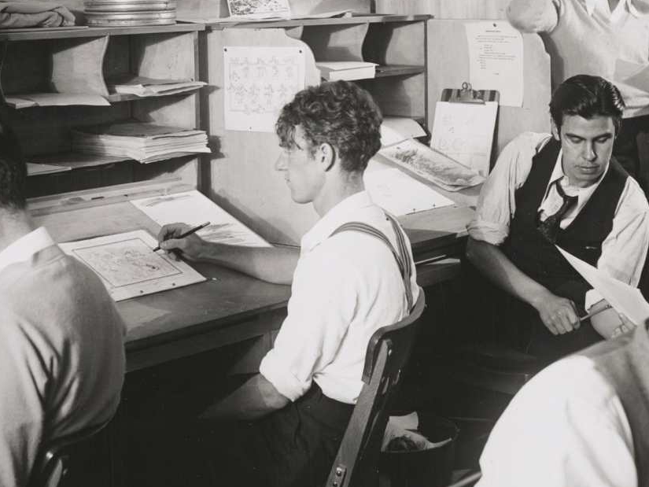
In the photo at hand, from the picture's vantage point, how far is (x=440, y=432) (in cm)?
335

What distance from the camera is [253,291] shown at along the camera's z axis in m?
3.23

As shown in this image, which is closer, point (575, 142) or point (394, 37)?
point (575, 142)

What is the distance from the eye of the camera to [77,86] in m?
3.62

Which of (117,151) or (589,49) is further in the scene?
(589,49)

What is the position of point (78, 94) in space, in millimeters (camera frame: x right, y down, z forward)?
(-697, -422, 3602)

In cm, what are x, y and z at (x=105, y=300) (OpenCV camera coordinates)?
(-37, 10, 214)

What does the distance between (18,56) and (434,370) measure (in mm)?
1513

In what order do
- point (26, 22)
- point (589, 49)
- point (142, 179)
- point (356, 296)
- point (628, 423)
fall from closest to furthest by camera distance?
point (628, 423), point (356, 296), point (26, 22), point (142, 179), point (589, 49)

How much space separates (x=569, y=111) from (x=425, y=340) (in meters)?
0.93

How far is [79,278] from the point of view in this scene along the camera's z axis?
81.8 inches

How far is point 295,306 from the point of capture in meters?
2.64

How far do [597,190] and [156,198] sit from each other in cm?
127

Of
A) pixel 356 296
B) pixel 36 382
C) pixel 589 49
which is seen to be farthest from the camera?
pixel 589 49

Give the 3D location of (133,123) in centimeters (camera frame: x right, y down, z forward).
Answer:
(-59, -37, 395)

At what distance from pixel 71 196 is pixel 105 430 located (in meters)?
1.01

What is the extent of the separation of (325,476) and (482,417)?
113 centimetres

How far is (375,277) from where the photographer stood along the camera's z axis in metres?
2.63

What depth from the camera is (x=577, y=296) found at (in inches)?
142

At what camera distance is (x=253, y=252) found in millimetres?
3383

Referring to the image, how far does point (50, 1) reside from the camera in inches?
136

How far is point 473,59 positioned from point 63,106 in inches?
69.6
